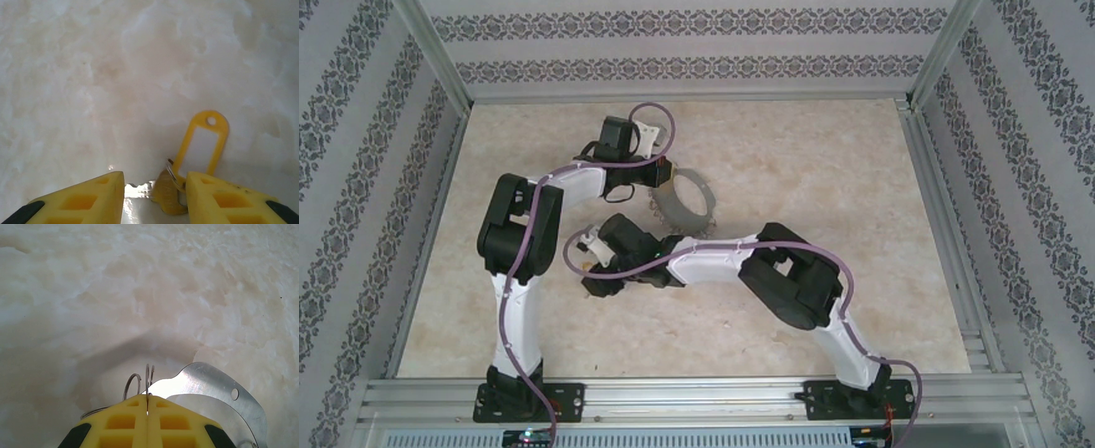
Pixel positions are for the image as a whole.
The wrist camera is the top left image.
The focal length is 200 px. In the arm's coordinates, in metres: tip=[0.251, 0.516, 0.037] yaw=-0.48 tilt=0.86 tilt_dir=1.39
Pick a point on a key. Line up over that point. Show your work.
Key: pixel (166, 197)
Going straight down, the gripper lands at: (167, 180)
Gap right in the image ≈ -0.001 m
Gap up in the image ≈ -0.009 m
Image right, in the arm's axes = (cos(yaw), sin(yaw)) = (cos(-0.48), sin(-0.48)) = (0.887, -0.462)
Image up, in the arm's axes = (-sin(yaw), cos(yaw)) = (0.462, 0.887)
Move = gap right × image right + gap up × image up = -0.001 × (0.887, -0.462) + (-0.009) × (0.462, 0.887) = (-0.005, -0.008) m
Target = tip + move = (0.251, 0.516) + (-0.005, -0.008) = (0.246, 0.508) m
Length of the move = √((-0.005)² + (-0.008)²) = 0.009 m
Lined up already (within 0.02 m)? 0.009 < 0.02, so yes
